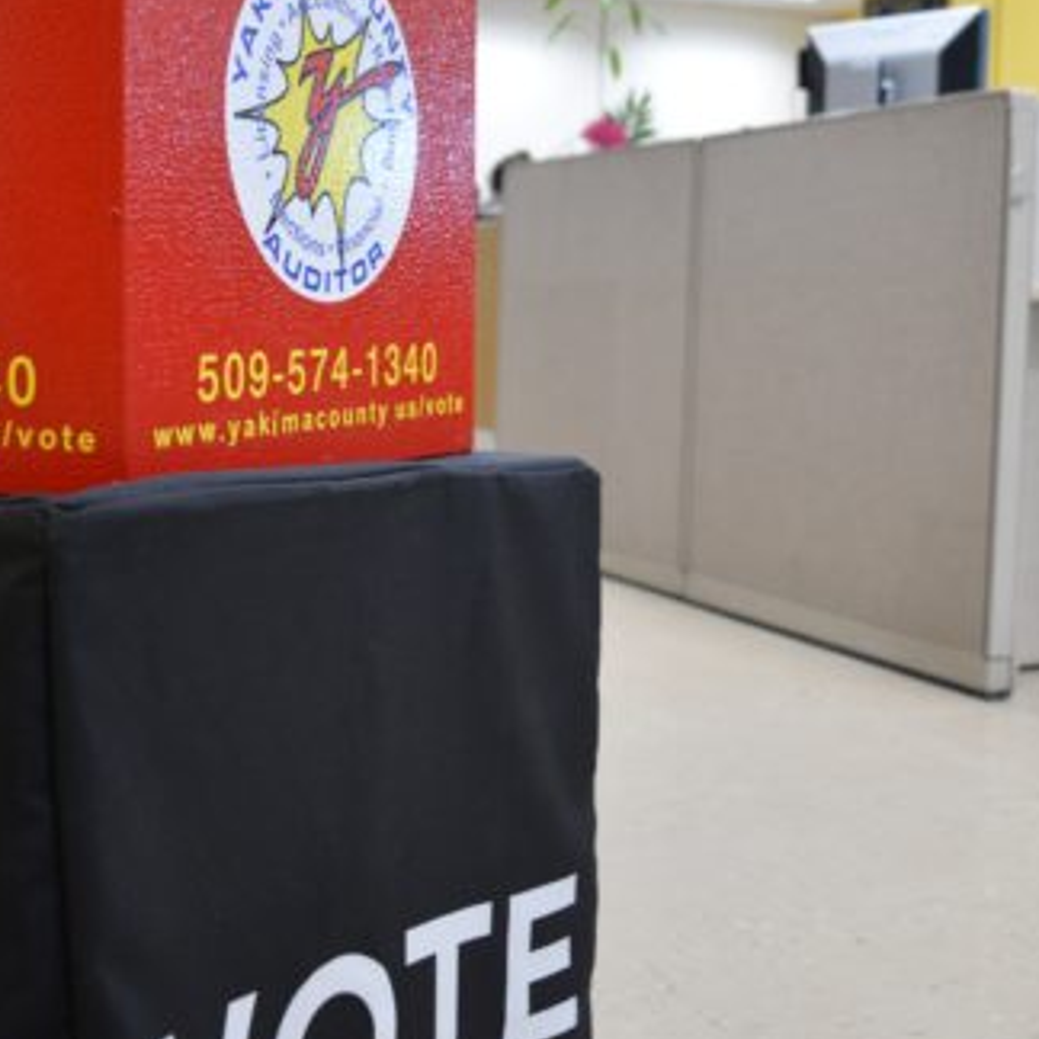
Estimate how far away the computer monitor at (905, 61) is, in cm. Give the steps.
Endpoints: (797, 74), (988, 44)
Physical size: about 38.9 cm
Apparent size = sqrt((988 - 797)^2 + (74 - 44)^2) = 193 px
Focal length: about 1540 px
Distance = focal length * physical size / apparent size = 1540 * 38.9 / 193 = 310.4 cm
